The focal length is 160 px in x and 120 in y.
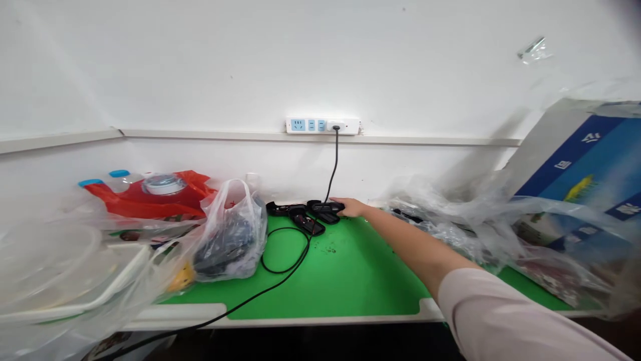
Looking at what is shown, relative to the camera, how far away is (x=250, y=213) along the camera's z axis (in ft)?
1.30

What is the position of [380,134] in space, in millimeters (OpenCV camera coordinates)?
(156, -167, 434)

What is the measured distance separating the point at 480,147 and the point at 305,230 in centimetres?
63.5

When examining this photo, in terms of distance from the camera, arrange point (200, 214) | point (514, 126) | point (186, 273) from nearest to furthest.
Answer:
point (186, 273)
point (200, 214)
point (514, 126)

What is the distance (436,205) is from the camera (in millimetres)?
452

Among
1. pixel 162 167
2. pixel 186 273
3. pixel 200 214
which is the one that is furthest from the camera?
pixel 162 167

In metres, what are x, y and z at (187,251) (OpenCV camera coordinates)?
(-0.258, 0.177, 0.297)

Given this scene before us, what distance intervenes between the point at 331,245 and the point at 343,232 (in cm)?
6.7

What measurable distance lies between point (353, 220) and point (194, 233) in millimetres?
436

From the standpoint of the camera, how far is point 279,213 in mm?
555

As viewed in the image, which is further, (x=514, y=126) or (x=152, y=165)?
(x=152, y=165)

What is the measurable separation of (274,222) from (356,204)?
275 millimetres

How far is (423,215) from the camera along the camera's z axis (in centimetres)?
52.4

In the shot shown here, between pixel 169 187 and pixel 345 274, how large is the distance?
506mm

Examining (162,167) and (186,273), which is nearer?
(186,273)

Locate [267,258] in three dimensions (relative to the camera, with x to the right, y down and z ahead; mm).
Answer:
(-138, 253, 388)

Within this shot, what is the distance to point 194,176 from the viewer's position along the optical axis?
394 mm

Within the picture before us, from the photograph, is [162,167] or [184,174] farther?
[162,167]

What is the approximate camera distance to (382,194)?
0.59m

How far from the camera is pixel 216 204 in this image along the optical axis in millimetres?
340

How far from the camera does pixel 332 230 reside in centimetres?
48.6

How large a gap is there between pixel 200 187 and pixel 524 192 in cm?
87.8

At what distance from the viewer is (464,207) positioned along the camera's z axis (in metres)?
0.44
